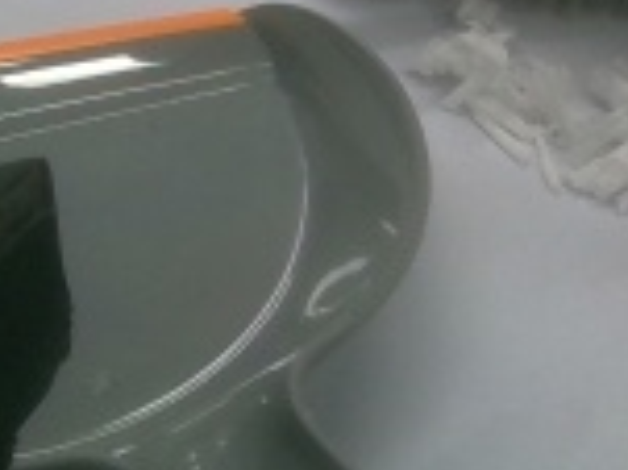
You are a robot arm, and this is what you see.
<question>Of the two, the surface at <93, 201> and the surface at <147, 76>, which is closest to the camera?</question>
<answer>The surface at <93, 201></answer>
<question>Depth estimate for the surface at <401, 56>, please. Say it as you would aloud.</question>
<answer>Twenty-eight centimetres</answer>
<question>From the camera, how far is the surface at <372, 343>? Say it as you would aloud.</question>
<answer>Nineteen centimetres</answer>
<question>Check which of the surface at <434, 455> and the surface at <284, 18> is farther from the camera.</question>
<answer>The surface at <284, 18></answer>
